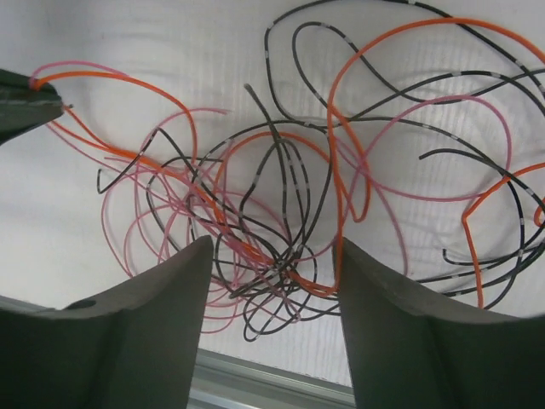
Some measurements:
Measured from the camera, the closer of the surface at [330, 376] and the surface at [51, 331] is the surface at [51, 331].
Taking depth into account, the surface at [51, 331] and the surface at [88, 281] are 229 millimetres apart.
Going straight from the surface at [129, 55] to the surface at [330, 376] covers 231 millimetres.
